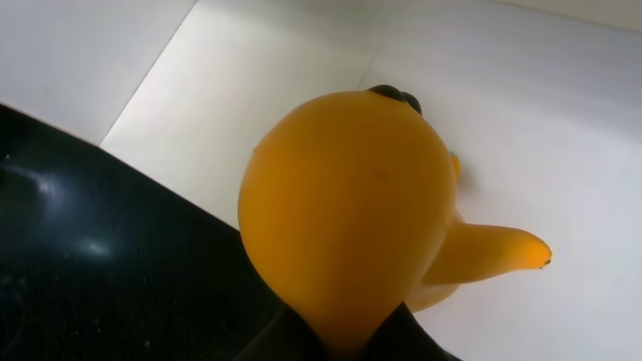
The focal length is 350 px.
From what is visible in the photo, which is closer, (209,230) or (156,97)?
(156,97)

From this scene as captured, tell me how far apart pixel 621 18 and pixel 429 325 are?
19.1 cm

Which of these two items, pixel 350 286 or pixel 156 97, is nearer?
pixel 350 286

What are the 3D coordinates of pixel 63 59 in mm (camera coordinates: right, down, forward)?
(-166, -78, 222)

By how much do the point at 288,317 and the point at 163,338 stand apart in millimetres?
276

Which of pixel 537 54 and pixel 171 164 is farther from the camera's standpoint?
pixel 171 164

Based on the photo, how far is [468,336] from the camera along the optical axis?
162 mm

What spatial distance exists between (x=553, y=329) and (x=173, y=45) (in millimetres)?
299

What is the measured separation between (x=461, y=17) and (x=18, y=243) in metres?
0.47

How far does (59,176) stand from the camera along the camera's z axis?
386mm

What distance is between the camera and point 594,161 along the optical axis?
0.17 m

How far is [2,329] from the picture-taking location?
336 millimetres

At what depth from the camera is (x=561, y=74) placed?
18.7 cm

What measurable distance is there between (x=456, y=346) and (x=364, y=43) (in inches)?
7.15

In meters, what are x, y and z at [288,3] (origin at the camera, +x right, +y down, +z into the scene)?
(-0.023, -0.129, 0.251)

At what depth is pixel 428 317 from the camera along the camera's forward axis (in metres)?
0.17

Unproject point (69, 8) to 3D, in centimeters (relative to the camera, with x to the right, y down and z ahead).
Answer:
(-15.5, -10.7, 21.2)

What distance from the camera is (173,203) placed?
338 millimetres

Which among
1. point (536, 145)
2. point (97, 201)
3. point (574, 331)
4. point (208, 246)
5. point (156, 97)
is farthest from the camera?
point (97, 201)

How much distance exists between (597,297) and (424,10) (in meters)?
0.18

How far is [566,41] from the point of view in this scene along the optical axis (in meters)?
0.19

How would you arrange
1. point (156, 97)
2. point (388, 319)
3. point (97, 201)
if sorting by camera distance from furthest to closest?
point (97, 201), point (156, 97), point (388, 319)

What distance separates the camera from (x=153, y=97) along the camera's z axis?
0.841 ft
